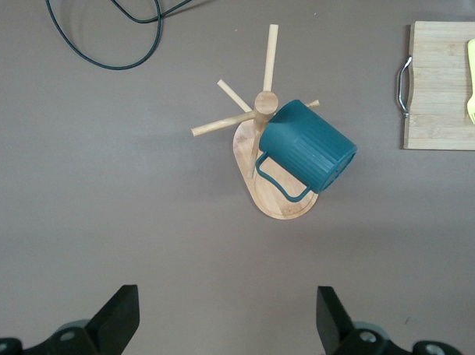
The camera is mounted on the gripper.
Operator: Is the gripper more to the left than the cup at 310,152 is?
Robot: yes
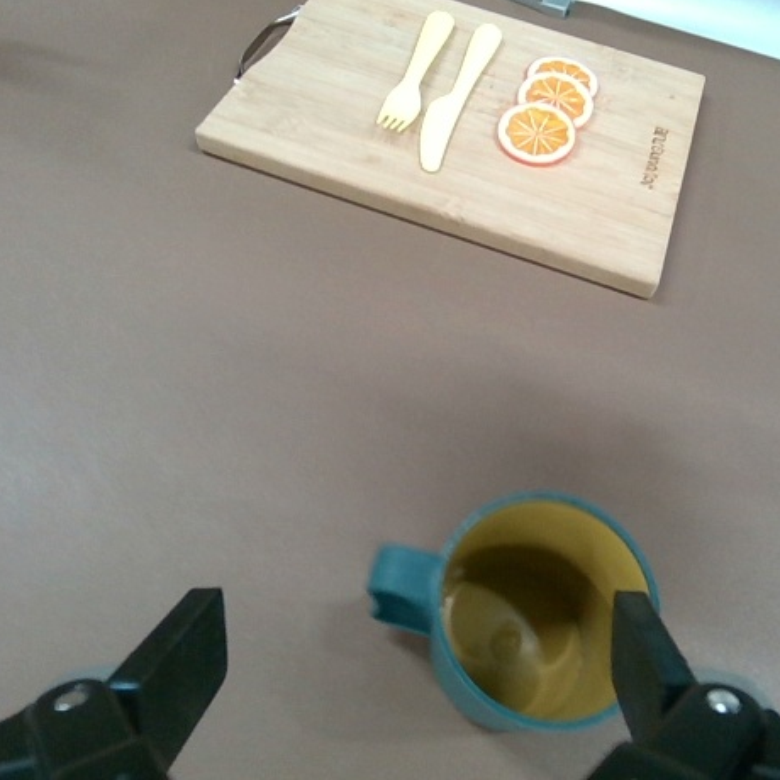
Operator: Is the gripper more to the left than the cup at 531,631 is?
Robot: yes
